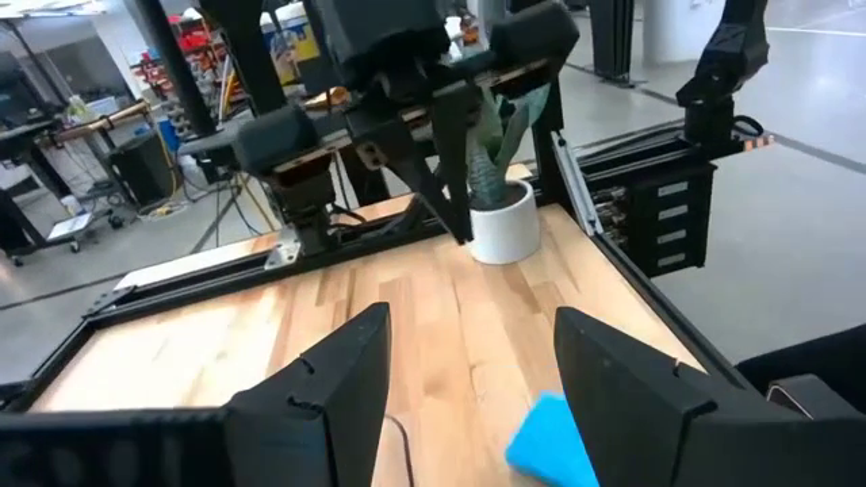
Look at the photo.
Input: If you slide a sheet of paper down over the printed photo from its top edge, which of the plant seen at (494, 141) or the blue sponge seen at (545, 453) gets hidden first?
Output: The plant.
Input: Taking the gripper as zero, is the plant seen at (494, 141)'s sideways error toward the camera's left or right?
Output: Right.
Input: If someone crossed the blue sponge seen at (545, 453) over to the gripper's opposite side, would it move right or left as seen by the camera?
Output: Left.
